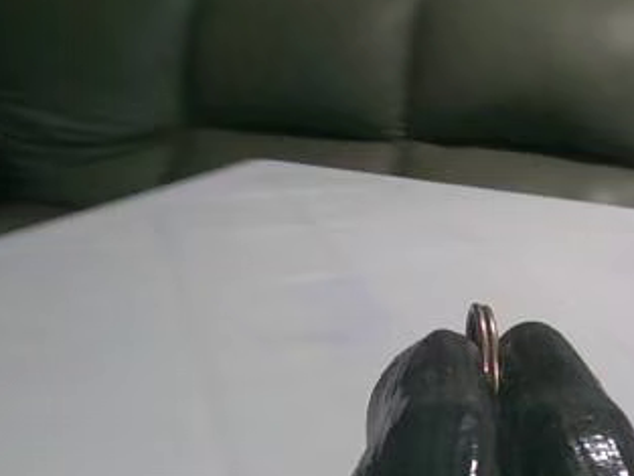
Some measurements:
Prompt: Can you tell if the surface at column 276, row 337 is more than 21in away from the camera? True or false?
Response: False

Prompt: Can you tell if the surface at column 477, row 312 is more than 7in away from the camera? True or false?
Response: False

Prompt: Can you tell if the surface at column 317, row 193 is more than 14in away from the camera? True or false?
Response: True

